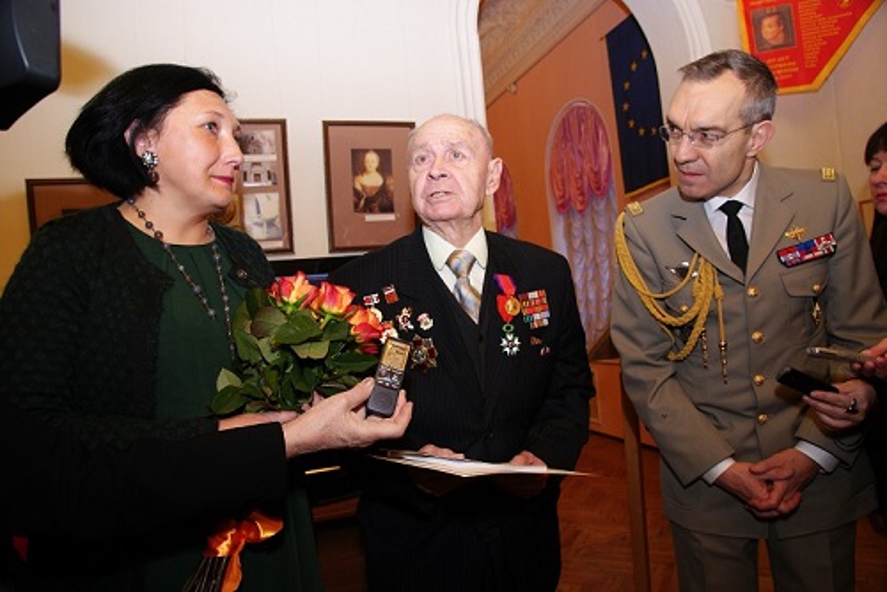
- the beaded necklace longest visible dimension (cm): 31
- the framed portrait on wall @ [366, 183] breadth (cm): 23
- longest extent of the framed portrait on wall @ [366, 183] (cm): 38
